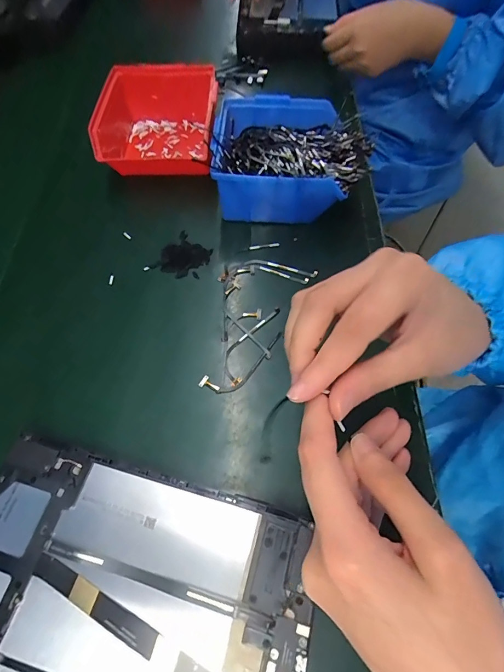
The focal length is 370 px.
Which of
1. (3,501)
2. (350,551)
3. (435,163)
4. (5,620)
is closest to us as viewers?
(350,551)

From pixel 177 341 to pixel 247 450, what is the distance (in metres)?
0.120

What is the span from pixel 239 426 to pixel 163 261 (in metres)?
0.186

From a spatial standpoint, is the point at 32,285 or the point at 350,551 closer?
the point at 350,551

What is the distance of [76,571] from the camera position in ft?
0.795

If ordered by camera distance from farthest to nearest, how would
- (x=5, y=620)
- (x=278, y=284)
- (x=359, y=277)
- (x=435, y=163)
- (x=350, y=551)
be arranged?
(x=435, y=163)
(x=278, y=284)
(x=5, y=620)
(x=359, y=277)
(x=350, y=551)

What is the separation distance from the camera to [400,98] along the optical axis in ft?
1.821

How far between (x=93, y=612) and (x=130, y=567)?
3.1 cm

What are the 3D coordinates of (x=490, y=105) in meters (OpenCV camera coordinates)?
(0.311, -0.301, 0.478)

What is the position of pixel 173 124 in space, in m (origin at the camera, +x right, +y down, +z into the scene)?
(-0.102, -0.277, 0.478)

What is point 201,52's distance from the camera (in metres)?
0.697

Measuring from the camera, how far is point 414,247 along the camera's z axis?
1.534 m

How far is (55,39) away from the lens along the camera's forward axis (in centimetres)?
55.0

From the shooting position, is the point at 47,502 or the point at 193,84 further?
the point at 193,84

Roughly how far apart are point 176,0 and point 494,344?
842 mm

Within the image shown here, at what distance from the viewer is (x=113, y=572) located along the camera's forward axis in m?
0.242

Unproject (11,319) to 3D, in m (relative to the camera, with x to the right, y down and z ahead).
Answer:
(-0.237, -0.016, 0.359)

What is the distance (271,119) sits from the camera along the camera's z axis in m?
0.402

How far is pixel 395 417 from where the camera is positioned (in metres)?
0.191

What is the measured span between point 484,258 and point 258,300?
18.9 cm

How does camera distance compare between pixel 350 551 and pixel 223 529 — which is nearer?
pixel 350 551

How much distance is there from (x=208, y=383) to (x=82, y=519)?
5.23 inches

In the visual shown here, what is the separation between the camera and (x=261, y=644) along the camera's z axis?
22.1 centimetres
